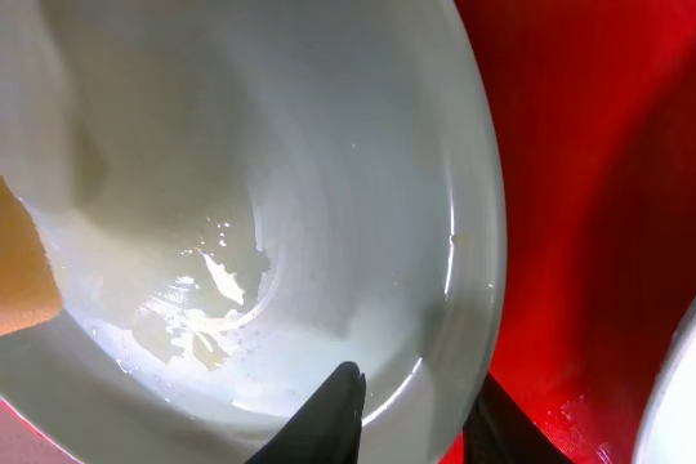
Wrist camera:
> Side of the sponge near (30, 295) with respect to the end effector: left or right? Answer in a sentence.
Compared with the jaws, the sponge near (30, 295) is off to the left.
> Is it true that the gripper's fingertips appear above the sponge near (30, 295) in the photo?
No.
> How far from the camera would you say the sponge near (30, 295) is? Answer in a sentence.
From where the picture was taken, the sponge near (30, 295) is about 11 centimeters away.
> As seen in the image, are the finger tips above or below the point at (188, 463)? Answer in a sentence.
In the image, the finger tips are above the point at (188, 463).
